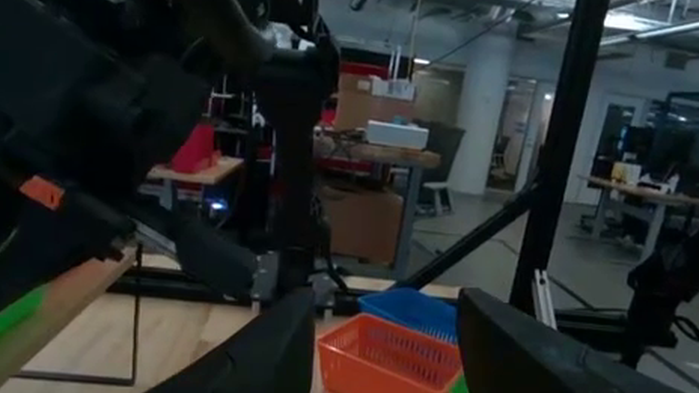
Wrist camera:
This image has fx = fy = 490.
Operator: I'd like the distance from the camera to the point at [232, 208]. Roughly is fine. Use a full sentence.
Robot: The camera depth at the point at [232, 208] is 11 ft.
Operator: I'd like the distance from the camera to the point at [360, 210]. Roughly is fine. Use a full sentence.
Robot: The camera depth at the point at [360, 210] is 9 ft.
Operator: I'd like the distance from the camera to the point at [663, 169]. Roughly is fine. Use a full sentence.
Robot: The camera depth at the point at [663, 169] is 17 ft.
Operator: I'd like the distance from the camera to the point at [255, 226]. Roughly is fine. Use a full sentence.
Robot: The camera depth at the point at [255, 226] is 11 ft.
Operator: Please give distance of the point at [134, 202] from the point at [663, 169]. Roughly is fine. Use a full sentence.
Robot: Measured in 3D, the distance from the point at [134, 202] to the point at [663, 169] is 20 ft.
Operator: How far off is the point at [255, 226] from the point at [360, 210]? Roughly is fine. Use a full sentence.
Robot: The point at [360, 210] and the point at [255, 226] sit about 3 ft from each other.
